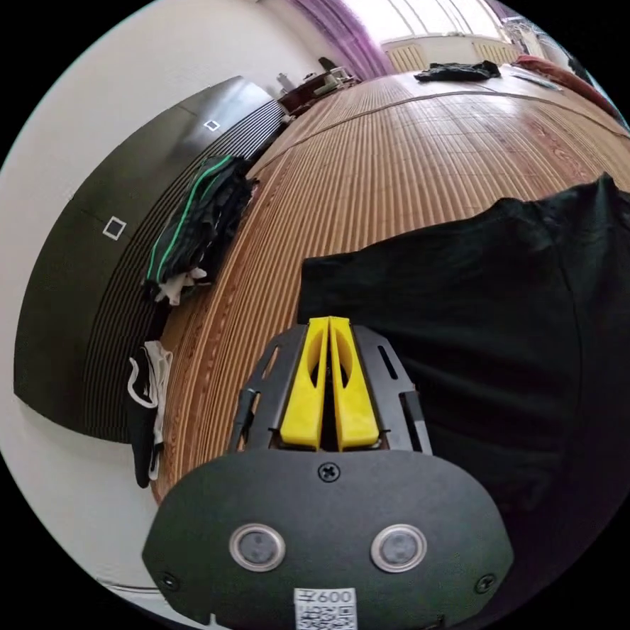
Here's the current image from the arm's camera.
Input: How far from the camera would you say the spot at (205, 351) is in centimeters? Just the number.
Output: 30.0
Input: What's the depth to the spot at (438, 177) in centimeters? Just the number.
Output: 17.9
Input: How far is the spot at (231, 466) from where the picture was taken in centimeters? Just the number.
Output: 4.5
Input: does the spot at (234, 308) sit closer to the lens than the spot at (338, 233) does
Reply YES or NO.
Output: NO
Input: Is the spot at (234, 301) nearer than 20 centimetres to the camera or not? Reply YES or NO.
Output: NO
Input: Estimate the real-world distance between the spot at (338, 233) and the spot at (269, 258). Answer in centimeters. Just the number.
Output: 11.3
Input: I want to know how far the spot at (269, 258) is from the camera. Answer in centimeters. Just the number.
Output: 28.8
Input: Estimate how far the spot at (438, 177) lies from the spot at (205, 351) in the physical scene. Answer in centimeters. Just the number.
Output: 41.7
